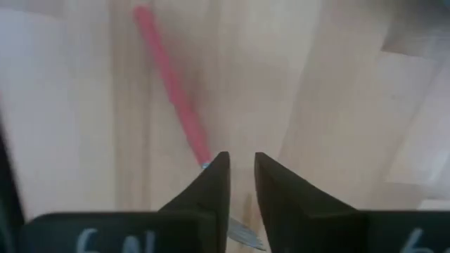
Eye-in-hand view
(1) Right or left: which way to slide the gripper toward the red-handled fork seen at 172,91?
Solution: Left
(2) If the end effector travels 4 inches straight along where it's pointed, does it stop short of the red-handled fork seen at 172,91?
Solution: No
(3) How far is the red-handled fork seen at 172,91 displaced vertically from the end effector's aim, in the end effector frame? No need to be exact. Say it as you would aloud.
Solution: One inch up
